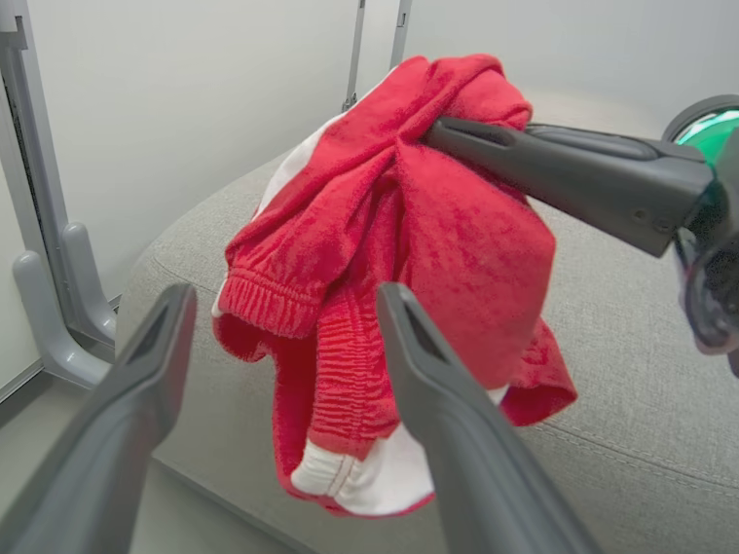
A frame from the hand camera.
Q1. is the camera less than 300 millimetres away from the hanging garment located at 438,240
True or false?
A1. true

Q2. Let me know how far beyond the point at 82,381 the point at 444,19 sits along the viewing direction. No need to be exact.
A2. 637 millimetres

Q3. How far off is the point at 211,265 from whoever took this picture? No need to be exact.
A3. 399 millimetres

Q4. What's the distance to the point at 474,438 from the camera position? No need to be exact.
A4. 70 millimetres

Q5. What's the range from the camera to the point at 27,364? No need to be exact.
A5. 592 millimetres

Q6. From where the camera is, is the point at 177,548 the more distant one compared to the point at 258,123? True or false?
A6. false

